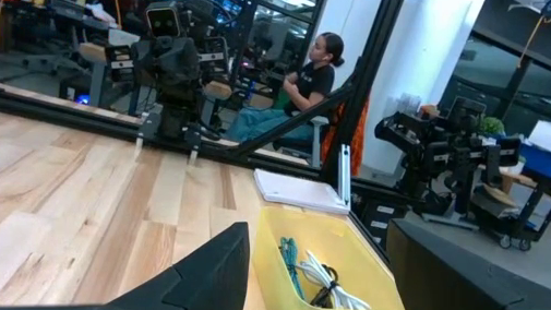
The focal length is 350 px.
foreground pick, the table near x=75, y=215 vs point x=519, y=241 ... the table near x=75, y=215
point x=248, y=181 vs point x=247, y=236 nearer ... point x=247, y=236
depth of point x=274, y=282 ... 14.2 in
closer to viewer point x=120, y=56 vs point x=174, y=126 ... point x=120, y=56
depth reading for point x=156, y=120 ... 30.3 in
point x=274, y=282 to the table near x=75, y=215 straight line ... 9.9 in
